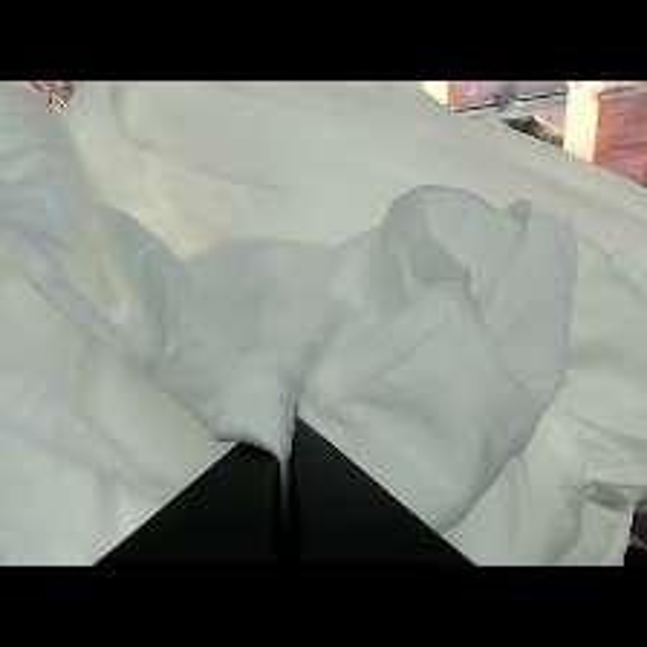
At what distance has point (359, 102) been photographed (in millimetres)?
340

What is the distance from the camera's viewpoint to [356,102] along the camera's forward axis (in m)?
0.340

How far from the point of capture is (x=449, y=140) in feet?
1.090
